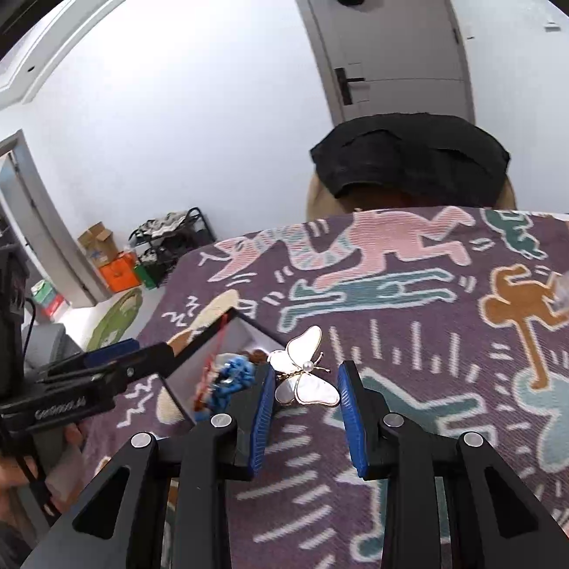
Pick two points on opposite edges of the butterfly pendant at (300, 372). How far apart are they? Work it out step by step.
Actual span ≈ 3.3 cm
Edge pixels: (291, 339), (309, 404)
Span in the image = √((309 - 291)² + (404 - 339)²) = 67 px
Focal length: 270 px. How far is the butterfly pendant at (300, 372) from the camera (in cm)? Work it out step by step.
Distance from the camera = focal length × actual span / span in the image = 270 × 3.3 / 67 = 13.3 cm
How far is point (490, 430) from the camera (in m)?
0.174
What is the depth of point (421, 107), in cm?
114.3
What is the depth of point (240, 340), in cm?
31.4
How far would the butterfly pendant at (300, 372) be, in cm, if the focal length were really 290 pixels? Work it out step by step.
Distance from the camera = focal length × actual span / span in the image = 290 × 3.3 / 67 = 14.3 cm
